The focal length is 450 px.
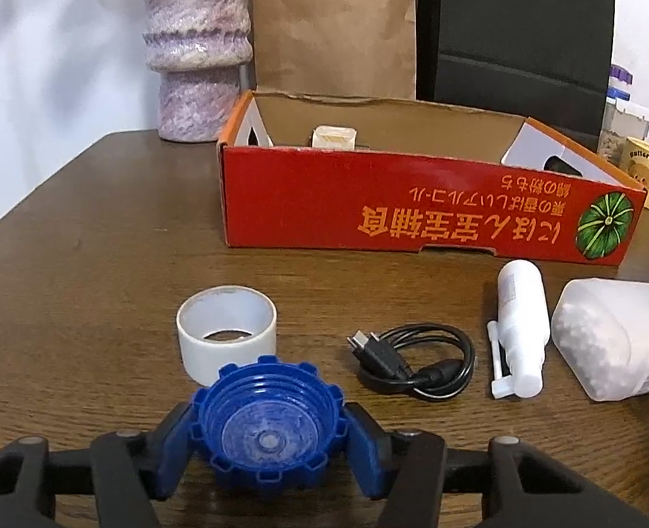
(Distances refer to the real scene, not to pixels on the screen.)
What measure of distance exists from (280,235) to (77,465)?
0.710 feet

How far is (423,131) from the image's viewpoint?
483mm

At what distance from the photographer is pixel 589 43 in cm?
45.7

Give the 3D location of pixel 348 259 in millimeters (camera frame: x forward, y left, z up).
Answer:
(290, -16, 3)

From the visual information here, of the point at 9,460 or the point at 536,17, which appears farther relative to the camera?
the point at 536,17

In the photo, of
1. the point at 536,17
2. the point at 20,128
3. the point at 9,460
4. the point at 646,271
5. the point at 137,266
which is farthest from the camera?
the point at 20,128

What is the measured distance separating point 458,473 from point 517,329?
0.405 feet

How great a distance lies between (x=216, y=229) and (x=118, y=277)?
3.31 inches

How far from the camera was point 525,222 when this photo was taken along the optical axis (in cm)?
29.5

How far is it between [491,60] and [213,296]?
460 mm

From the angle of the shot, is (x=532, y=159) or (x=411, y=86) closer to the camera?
(x=532, y=159)

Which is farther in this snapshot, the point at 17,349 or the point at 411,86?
the point at 411,86

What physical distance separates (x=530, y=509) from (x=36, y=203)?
0.431 metres

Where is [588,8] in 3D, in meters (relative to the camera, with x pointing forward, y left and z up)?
(0.433, -0.349, 0.332)

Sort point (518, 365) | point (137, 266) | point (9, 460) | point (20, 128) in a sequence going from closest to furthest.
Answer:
1. point (9, 460)
2. point (518, 365)
3. point (137, 266)
4. point (20, 128)

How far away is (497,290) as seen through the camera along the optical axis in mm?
246

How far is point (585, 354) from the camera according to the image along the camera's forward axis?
0.197 metres

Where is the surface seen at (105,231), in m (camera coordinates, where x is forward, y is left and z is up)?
(0.308, 0.163, 0.027)

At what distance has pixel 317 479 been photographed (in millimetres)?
125

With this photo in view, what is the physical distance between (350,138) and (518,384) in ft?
1.039

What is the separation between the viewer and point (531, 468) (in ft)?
0.280

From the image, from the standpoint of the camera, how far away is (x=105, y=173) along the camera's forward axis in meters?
0.420

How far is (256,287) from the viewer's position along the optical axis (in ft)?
0.844
